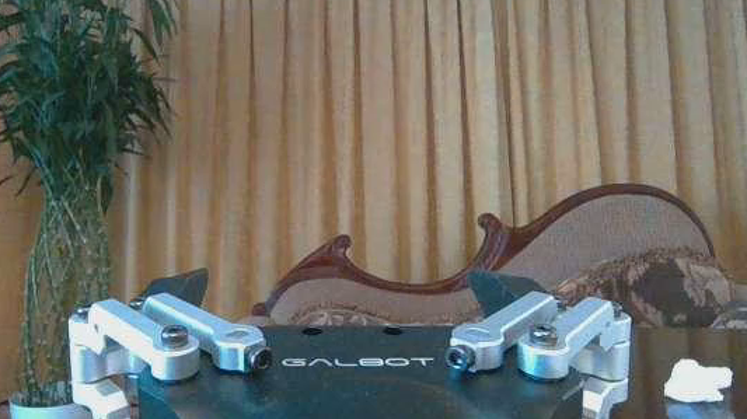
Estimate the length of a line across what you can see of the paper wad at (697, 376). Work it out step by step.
Actual span ≈ 4.2 cm
Endpoints: (697, 360), (697, 402)
Apparent span = 402 − 360 = 42 px
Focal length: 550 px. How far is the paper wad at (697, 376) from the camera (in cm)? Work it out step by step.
Distance = focal length × actual span / apparent span = 550 × 4.2 / 42 = 55.0 cm
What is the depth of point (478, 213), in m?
2.555
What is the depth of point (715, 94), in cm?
261.0
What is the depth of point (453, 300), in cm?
201.8
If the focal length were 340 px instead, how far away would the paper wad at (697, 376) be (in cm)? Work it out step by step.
Distance = focal length × actual span / apparent span = 340 × 4.2 / 42 = 34.0 cm
